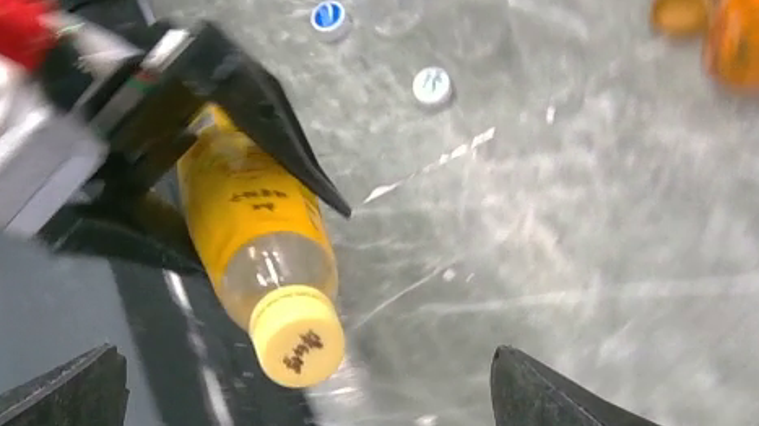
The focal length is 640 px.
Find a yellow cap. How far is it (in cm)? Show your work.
Position in the image: (294, 330)
Edge pixels: (279, 288), (315, 382)
Size in the image = √((315 − 279)² + (382 − 288)²) = 101 px
True size ≈ 3.4 cm
Depth = focal length × true size / size in the image = 640 × 3.4 / 101 = 21.5 cm
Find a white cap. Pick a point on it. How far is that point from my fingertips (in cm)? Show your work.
Where the fingertips would meet: pixel (307, 359), depth ≈ 14.9 cm
White cap: pixel (330, 21), depth ≈ 54.4 cm
Ahead = object depth − fingertip depth = 54.4 − 14.9 = 39.5 cm
Right of the fingertips ≈ 0.6 cm
Down from the fingertips ≈ -23.8 cm
Straight-line distance = √(ahead² + right² + down²) = √(39.5² + 0.6² + (-23.8)²) = 46.1 cm
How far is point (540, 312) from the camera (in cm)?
44.1
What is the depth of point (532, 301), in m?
0.445
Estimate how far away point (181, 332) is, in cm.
52.0
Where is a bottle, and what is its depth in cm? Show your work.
Position in the image: (251, 217)
Edge pixels: (207, 269), (322, 220)
Size in the image = √((322 − 207)² + (269 − 220)²) = 125 px
True size ≈ 5.1 cm
Depth = focal length × true size / size in the image = 640 × 5.1 / 125 = 26.1 cm
